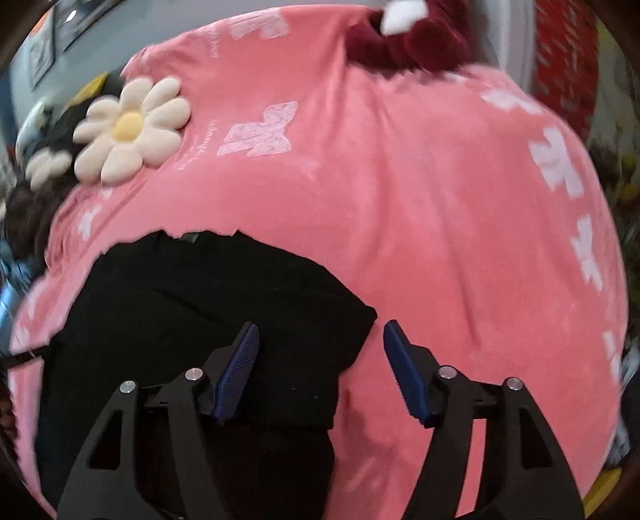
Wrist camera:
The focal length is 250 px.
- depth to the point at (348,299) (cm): 23.6
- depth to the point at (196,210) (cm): 37.0
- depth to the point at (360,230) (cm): 32.8
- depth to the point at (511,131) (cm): 25.0
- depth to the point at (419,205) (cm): 34.3
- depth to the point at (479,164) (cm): 27.0
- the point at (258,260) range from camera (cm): 26.3
